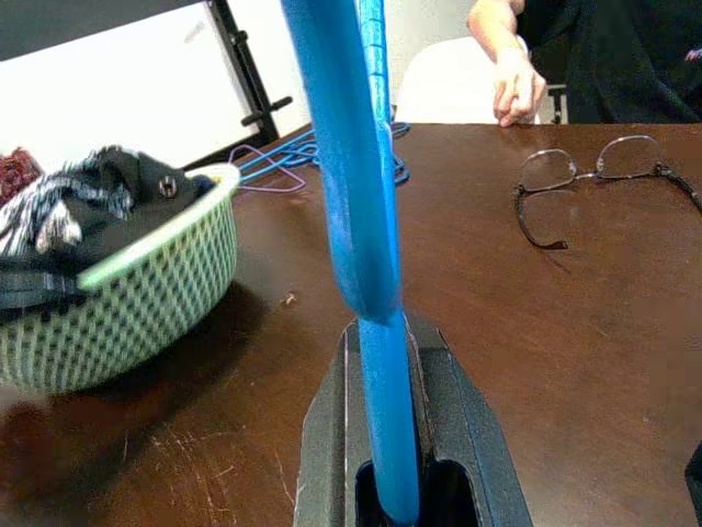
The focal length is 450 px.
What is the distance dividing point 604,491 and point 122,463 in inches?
9.90

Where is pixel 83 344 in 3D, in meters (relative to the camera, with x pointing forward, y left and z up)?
(0.271, 0.161, -0.052)

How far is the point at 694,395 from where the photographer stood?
199 mm

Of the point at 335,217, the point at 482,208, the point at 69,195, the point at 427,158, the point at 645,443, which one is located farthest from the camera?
the point at 427,158

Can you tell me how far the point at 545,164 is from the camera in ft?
1.410

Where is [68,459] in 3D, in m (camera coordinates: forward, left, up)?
(0.277, 0.174, -0.124)

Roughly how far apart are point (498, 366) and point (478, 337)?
2.5 centimetres

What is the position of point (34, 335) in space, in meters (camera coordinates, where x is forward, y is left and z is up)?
(0.254, 0.179, -0.043)

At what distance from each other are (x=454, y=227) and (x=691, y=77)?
0.567 meters

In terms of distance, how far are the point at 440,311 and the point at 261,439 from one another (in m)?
0.135

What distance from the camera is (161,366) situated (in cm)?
32.2

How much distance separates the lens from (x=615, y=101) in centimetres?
71.4

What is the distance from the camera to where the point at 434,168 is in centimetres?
50.7

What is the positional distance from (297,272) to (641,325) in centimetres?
25.1

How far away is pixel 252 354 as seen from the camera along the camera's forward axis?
304 millimetres

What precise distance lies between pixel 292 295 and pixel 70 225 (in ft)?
0.523

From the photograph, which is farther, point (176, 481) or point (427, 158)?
point (427, 158)

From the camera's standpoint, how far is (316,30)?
0.050 meters

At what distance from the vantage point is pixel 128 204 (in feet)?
0.974

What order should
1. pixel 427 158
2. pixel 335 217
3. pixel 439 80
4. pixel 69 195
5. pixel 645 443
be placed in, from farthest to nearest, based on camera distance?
pixel 439 80 → pixel 427 158 → pixel 69 195 → pixel 645 443 → pixel 335 217

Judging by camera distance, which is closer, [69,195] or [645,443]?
[645,443]

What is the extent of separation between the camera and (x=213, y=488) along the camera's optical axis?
0.747 feet

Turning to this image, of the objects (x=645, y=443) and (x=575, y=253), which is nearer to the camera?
(x=645, y=443)
